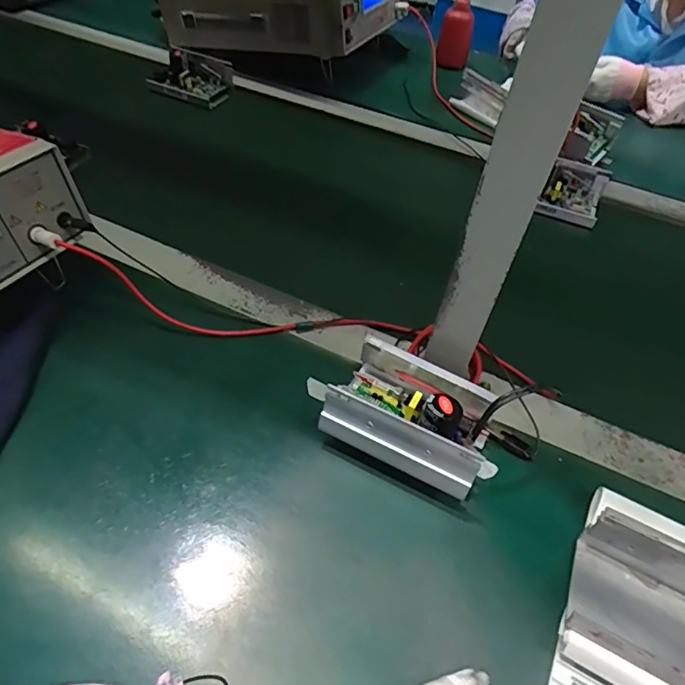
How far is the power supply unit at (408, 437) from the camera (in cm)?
44.6
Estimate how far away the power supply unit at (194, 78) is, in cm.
86.6
